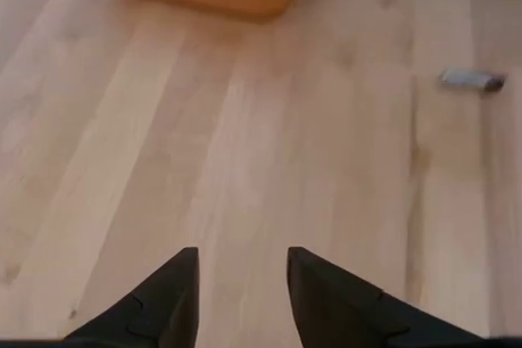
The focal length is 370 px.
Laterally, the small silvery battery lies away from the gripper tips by 182 millimetres right.
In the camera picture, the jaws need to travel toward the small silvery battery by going up.
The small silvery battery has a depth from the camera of 290 millimetres.
